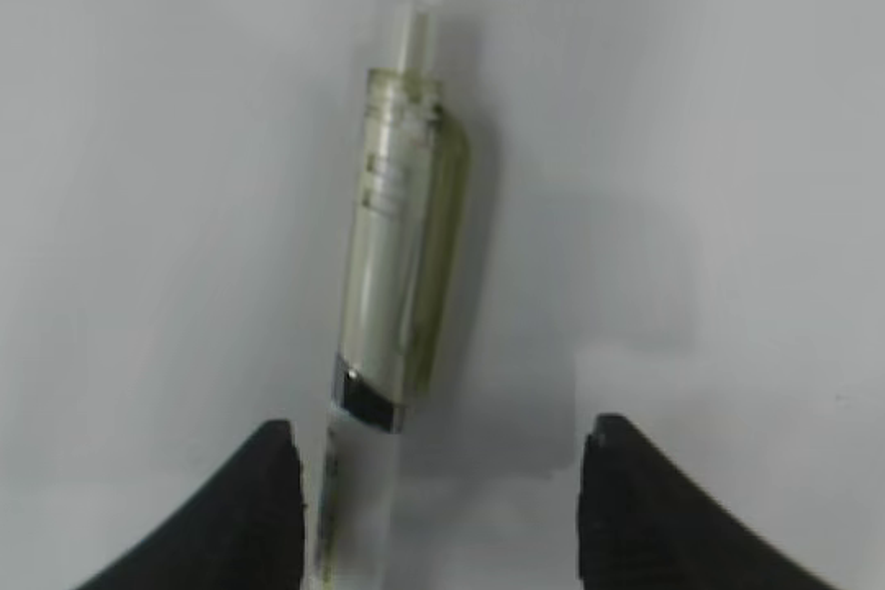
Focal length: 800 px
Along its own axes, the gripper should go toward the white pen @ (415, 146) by 3 millimeters left and 44 millimeters up.
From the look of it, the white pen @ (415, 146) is 106 millimeters from the camera.
